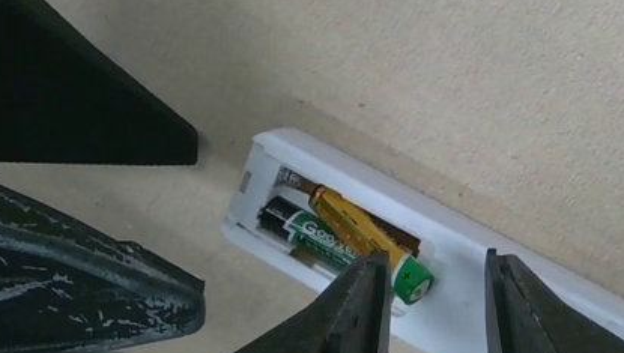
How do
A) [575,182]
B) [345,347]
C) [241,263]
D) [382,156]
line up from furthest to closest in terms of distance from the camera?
[241,263], [382,156], [575,182], [345,347]

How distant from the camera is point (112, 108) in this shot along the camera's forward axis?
19.5cm

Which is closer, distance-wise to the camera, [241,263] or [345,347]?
[345,347]

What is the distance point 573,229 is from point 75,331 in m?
0.126

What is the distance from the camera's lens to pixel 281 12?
20.6 cm

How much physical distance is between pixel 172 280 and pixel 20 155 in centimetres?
7.5

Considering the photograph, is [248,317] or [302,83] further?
[248,317]

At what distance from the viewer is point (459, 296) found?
172 mm

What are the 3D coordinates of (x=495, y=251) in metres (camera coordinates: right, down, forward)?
(0.047, 0.019, 0.163)

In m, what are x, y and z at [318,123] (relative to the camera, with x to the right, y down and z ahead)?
(0.003, -0.016, 0.206)

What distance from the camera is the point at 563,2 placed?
16.9 cm

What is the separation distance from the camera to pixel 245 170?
19.8 centimetres

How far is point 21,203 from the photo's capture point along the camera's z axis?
0.136 m

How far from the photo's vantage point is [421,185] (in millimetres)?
194

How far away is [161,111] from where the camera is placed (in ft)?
0.652

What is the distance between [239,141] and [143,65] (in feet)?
0.141

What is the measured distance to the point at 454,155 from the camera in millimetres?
188

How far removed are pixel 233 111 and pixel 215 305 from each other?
2.57 inches

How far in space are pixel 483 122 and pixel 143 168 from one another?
11.7 cm

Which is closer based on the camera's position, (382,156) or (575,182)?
(575,182)

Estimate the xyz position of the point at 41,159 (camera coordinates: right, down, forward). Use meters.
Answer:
(-0.075, -0.005, 0.203)

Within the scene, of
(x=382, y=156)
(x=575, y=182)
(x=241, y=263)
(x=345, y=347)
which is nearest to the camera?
(x=345, y=347)

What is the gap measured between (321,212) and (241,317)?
5.9 cm
